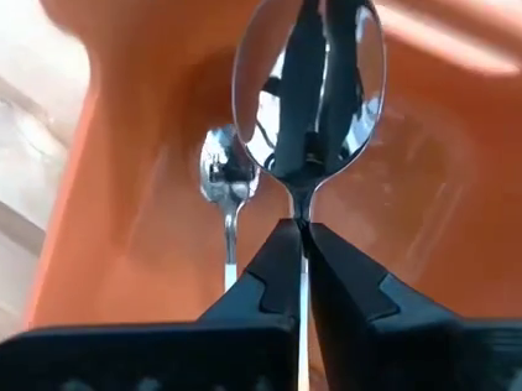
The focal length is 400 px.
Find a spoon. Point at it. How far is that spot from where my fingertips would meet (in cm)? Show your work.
Where the fingertips would meet: at (311, 237), depth ≈ 10.9 cm
Spoon: at (311, 61), depth ≈ 9.4 cm
Forward = object depth - fingertip depth = 9.4 - 10.9 = -1.5 cm
Right of the fingertips ≈ -0.2 cm
Down from the fingertips ≈ -4.4 cm
Straight-line distance = √(forward² + right² + down²) = √((-1.5)² + (-0.2)² + (-4.4)²) = 4.7 cm
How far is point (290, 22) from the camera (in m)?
0.093
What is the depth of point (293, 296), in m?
0.065
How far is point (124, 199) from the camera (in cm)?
15.1
